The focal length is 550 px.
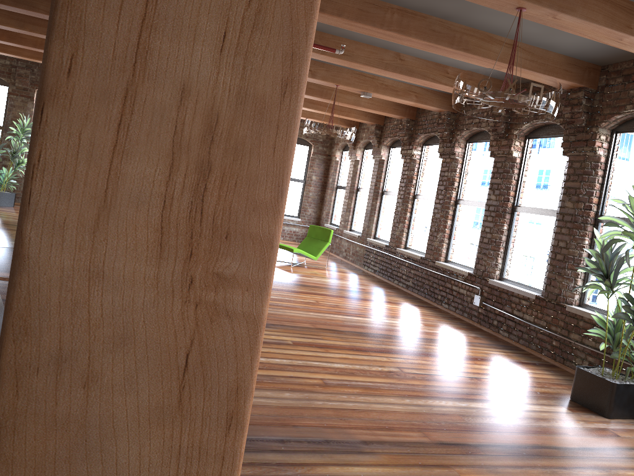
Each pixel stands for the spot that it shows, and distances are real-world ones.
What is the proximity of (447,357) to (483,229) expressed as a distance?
8.94 feet

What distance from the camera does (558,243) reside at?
6428mm

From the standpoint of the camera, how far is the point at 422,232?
9852 mm

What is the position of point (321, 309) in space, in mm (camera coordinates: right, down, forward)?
(51, 1232, 6974)

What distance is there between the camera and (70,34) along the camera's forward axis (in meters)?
0.59

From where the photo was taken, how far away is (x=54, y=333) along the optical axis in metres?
0.61

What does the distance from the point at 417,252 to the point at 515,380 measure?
4.69 metres

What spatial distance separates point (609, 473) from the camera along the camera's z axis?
350 centimetres

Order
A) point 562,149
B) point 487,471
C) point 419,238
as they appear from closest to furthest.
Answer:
1. point 487,471
2. point 562,149
3. point 419,238

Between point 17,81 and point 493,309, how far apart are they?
11.3 meters

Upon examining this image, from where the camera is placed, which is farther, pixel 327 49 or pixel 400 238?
pixel 400 238

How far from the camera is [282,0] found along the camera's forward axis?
0.65 metres

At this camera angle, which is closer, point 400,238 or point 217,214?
point 217,214

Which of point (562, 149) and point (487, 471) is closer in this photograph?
point (487, 471)

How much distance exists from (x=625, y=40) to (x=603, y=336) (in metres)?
2.63

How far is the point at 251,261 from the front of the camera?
2.19ft

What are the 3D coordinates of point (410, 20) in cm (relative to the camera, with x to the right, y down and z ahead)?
(93, -190, 543)

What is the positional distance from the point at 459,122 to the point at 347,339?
4.63m

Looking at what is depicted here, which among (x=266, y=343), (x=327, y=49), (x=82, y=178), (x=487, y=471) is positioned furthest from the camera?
(x=327, y=49)

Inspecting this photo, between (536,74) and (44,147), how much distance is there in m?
3.90

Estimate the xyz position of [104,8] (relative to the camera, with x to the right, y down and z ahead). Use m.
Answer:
(-0.23, -0.22, 0.59)

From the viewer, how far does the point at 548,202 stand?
6961 mm

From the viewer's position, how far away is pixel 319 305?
723cm
